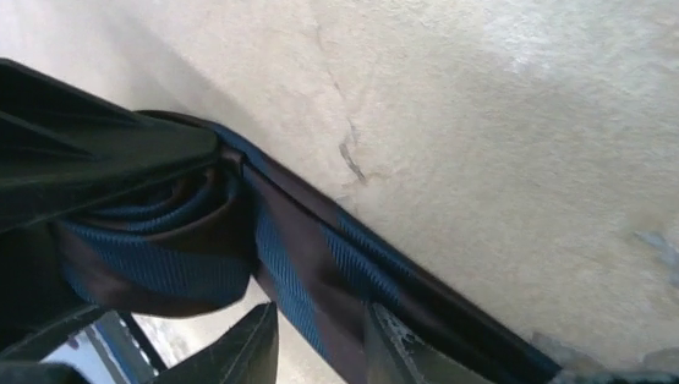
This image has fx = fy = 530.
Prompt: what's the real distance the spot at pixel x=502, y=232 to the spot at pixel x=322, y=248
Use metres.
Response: 0.059m

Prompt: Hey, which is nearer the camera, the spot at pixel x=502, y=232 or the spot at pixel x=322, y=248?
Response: the spot at pixel x=502, y=232

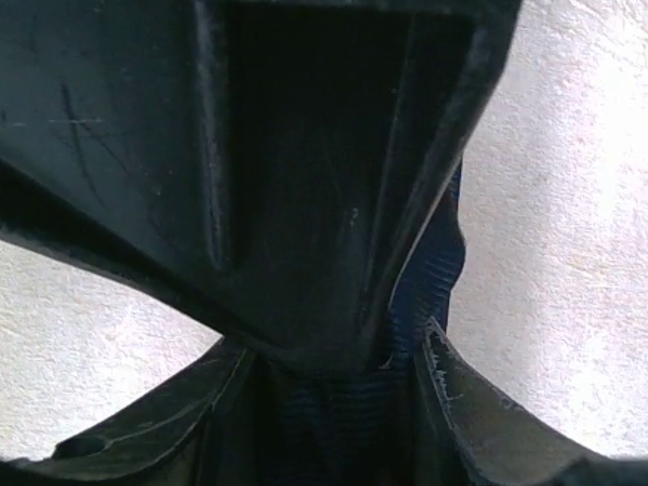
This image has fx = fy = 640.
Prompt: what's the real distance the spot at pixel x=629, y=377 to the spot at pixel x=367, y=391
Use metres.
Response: 0.089m

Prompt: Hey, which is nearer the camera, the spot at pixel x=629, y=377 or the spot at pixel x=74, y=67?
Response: the spot at pixel x=74, y=67

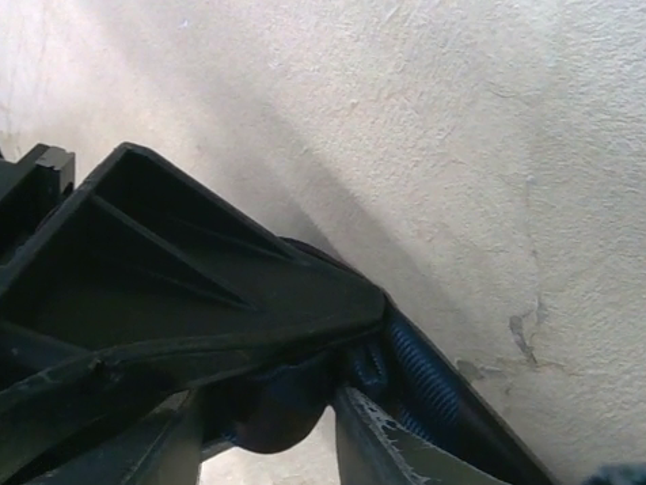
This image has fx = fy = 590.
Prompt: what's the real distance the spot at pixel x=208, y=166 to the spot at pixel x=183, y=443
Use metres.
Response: 0.129m

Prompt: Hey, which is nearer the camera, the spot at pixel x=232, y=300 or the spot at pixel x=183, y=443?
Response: the spot at pixel x=183, y=443

